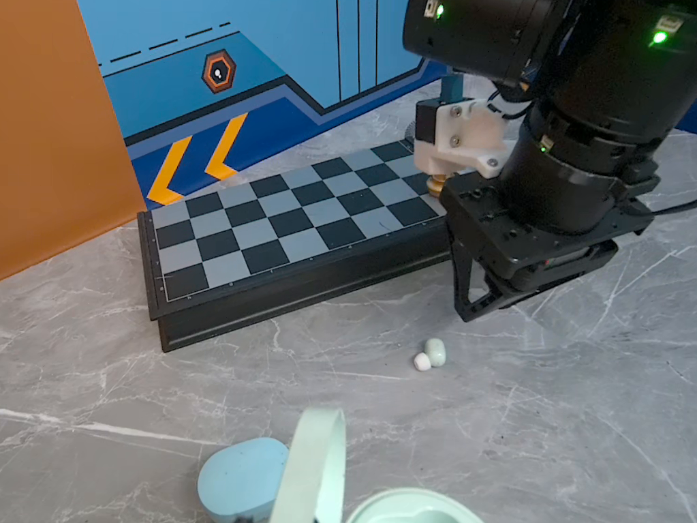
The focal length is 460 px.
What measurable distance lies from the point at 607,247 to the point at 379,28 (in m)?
0.515

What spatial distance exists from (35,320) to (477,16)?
16.53 inches

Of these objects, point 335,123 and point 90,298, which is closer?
point 90,298

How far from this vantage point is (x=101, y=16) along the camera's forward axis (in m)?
0.433

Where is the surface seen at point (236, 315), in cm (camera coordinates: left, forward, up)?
(9.7, 38.0, -4.3)

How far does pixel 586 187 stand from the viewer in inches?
9.62

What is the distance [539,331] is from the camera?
0.381 m

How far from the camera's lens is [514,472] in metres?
0.296

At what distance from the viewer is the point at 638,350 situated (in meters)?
0.367

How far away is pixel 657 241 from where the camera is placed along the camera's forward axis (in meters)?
0.461

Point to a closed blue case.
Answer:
(242, 479)

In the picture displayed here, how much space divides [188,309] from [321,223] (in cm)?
14.5

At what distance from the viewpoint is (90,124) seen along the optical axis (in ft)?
1.523

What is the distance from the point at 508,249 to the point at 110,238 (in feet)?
1.382

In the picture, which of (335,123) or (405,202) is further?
(335,123)

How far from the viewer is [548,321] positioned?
38.8 cm

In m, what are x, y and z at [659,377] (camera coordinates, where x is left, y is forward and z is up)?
(-0.208, 0.350, -0.075)
